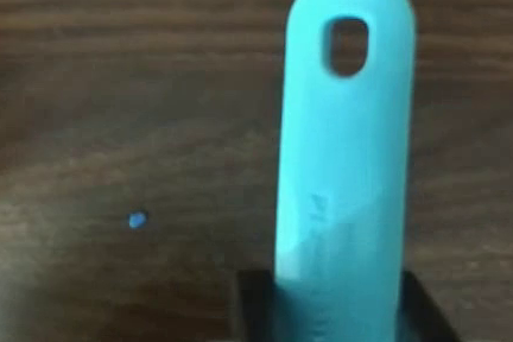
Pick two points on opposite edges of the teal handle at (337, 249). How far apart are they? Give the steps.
Actual span ≈ 2.2 cm
Opposite edges: (275, 252), (402, 247)
Apparent span = sqrt((402 - 275)^2 + (252 - 247)^2) = 127 px
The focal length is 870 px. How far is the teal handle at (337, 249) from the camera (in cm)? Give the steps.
Depth = focal length * actual span / apparent span = 870 * 2.2 / 127 = 15.1 cm
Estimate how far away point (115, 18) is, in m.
0.258
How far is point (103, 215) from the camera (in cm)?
28.4
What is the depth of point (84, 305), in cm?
29.8
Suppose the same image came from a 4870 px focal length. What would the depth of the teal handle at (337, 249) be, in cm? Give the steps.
Depth = focal length * actual span / apparent span = 4870 * 2.2 / 127 = 84.4 cm
